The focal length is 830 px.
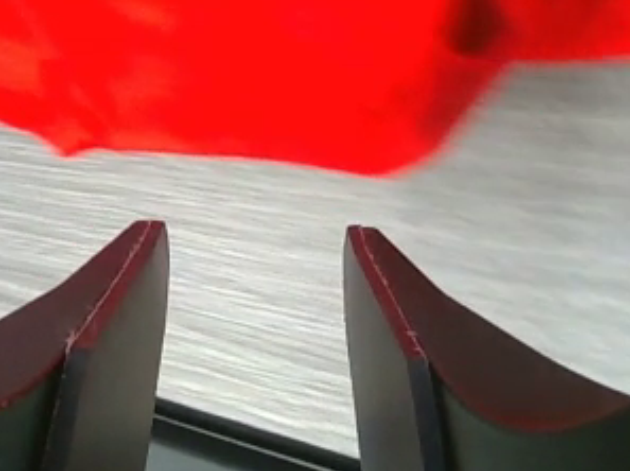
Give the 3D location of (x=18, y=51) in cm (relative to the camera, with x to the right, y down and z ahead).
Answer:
(-9.6, -5.9, 25.9)

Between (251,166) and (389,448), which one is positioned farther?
(251,166)

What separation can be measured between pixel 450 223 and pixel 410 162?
21mm

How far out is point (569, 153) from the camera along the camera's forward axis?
0.662 feet

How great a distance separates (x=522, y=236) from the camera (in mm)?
216

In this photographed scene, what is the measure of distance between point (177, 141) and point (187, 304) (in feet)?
0.216

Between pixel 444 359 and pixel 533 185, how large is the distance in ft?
0.432

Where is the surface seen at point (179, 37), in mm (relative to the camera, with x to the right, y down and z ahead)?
(-37, -55, 223)

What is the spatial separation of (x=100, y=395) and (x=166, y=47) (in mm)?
154

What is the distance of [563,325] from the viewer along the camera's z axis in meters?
0.220

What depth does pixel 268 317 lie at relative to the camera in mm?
267

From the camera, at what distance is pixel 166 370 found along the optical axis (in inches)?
11.75

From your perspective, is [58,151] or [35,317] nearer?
[35,317]

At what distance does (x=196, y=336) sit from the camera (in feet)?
0.935

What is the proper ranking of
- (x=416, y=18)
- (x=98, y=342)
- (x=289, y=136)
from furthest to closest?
(x=289, y=136), (x=416, y=18), (x=98, y=342)

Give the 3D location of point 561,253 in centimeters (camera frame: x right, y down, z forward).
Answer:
(6.1, 0.4, 21.3)

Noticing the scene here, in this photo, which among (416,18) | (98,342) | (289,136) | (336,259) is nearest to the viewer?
(98,342)

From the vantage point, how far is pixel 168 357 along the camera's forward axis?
0.969ft

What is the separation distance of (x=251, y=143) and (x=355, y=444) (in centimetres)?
10.4

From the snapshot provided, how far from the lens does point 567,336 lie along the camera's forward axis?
0.221 meters

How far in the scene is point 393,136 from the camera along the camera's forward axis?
8.20 inches

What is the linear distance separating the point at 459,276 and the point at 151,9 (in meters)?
0.111

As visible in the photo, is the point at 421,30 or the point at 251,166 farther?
the point at 251,166
